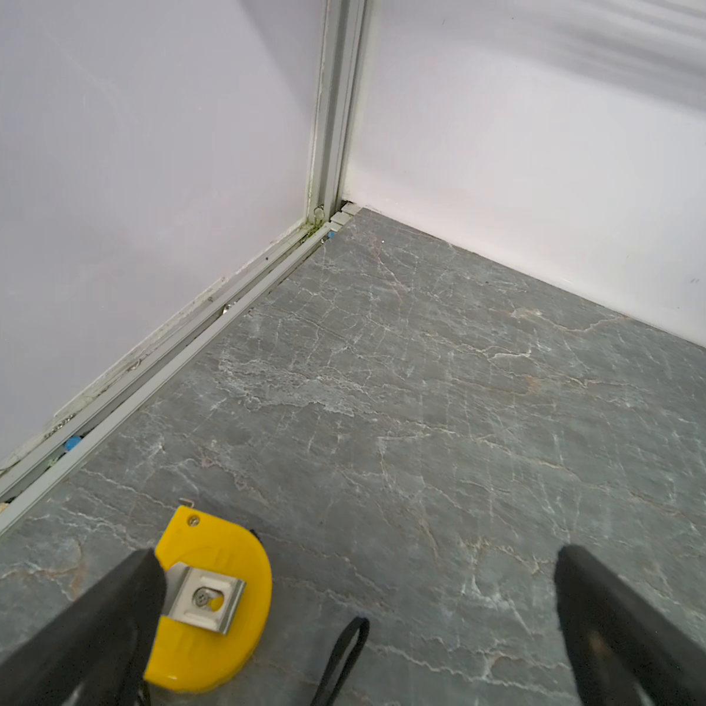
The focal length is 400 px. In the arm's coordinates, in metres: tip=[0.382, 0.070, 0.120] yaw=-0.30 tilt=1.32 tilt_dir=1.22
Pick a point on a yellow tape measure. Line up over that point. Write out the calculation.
Yellow tape measure: pixel (220, 587)
Going straight down, the gripper lands at: (302, 680)
Offset right in the image ≈ -0.038 m
Offset up in the image ≈ 0.023 m
Image right, in the arm's axes = (cos(yaw), sin(yaw)) = (cos(-0.30), sin(-0.30)) = (0.955, -0.296)
Image up, in the arm's axes = (-sin(yaw), cos(yaw)) = (0.296, 0.955)
Move = offset right × image right + offset up × image up = -0.038 × (0.955, -0.296) + 0.023 × (0.296, 0.955) = (-0.029, 0.033) m
Goal = tip + move = (0.382, 0.070) + (-0.029, 0.033) = (0.353, 0.103) m
Length of the move = √((-0.029)² + 0.033²) = 0.044 m
Lined up already (within 0.02 m)? 0.044 ≥ 0.02, so no
